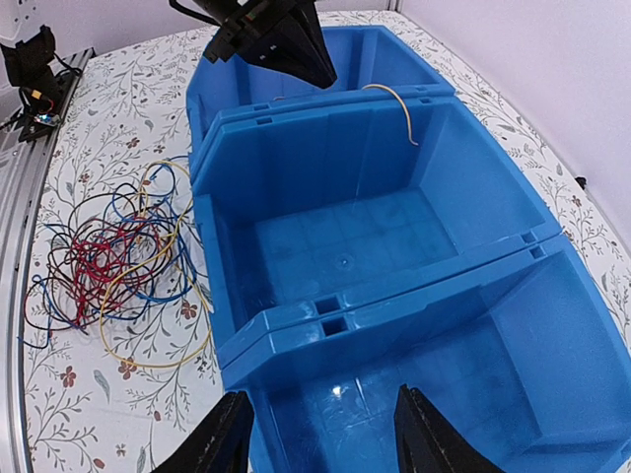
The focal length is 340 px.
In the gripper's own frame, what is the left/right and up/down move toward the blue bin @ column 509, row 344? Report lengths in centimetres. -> right by 16.5 and down by 10.3
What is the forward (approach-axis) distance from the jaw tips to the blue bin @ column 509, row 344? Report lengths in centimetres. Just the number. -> 11.9
